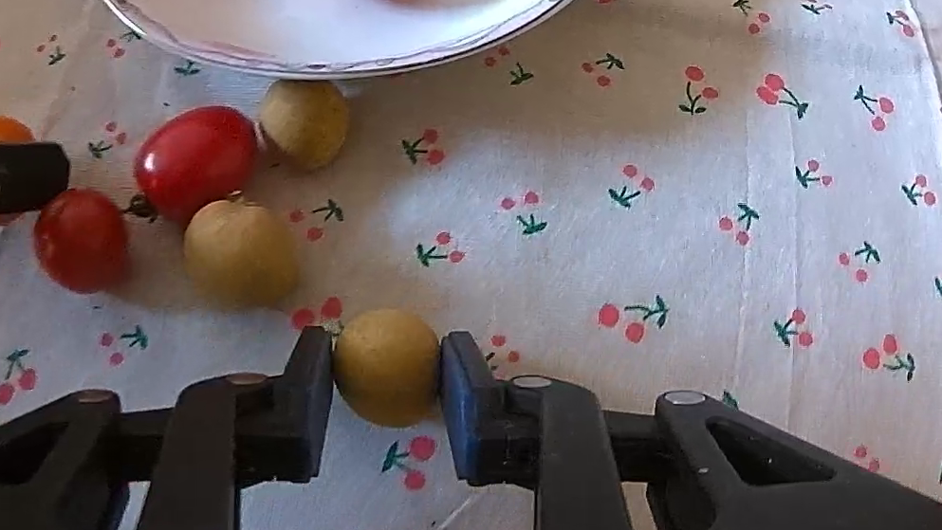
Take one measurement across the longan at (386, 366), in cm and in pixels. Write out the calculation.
Actual size ≈ 2.5 cm
Edges: (386, 308), (386, 427)
Size in the image = 427 - 308 = 119 px
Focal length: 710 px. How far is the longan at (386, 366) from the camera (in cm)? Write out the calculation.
Distance = focal length * actual size / size in the image = 710 * 2.5 / 119 = 14.9 cm
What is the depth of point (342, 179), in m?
0.21
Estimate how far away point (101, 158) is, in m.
0.22
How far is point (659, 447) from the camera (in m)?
0.09
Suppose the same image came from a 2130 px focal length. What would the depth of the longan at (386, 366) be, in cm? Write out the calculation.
Distance = focal length * actual size / size in the image = 2130 * 2.5 / 119 = 44.7 cm
